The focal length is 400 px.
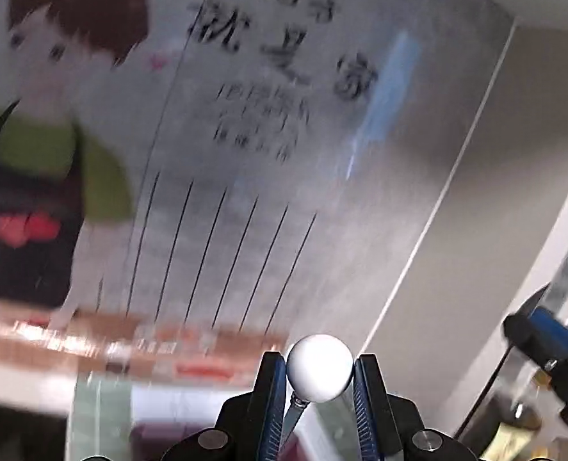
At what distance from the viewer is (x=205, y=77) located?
15.49 inches

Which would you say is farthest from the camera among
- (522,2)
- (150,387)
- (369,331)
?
(369,331)

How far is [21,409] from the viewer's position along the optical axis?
1.264ft

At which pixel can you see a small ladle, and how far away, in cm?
[319,369], 11.5 cm

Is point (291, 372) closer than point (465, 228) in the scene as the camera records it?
Yes

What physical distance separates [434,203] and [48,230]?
525mm

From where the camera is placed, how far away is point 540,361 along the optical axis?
0.547 feet

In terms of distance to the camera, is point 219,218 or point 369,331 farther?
point 369,331

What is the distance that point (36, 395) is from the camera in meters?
0.418

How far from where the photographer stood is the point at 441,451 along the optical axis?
6.8cm

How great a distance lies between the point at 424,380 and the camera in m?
0.504

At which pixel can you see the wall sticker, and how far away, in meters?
(47,136), 0.364 meters

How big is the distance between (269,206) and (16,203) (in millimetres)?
309

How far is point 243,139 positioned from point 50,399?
0.419 metres

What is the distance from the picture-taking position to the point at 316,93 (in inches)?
17.16

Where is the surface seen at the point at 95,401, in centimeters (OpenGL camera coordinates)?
(-26.1, -22.4, -45.6)

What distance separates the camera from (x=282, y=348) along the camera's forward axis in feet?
1.925

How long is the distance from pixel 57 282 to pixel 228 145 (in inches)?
10.71

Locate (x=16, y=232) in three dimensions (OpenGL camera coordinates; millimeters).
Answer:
(-320, 5, -392)
